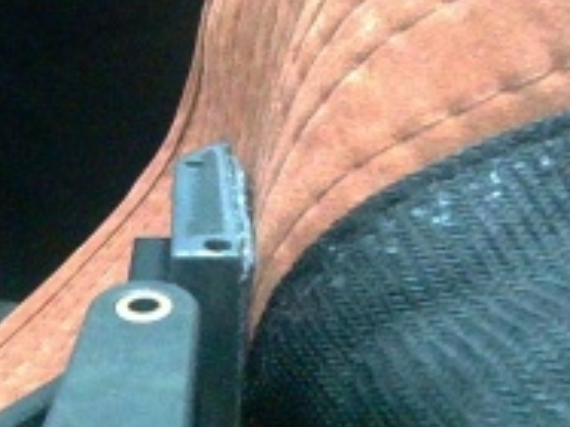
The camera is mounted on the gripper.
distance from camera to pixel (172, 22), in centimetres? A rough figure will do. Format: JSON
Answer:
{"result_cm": 114}
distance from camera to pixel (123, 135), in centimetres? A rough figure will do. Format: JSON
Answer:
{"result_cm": 130}
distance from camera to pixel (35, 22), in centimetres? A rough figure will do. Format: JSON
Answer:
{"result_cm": 119}
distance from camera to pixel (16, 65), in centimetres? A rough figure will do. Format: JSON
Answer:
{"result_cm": 125}
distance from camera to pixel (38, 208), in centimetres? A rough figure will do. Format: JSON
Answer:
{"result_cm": 145}
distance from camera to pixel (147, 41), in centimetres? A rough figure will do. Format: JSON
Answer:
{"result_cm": 117}
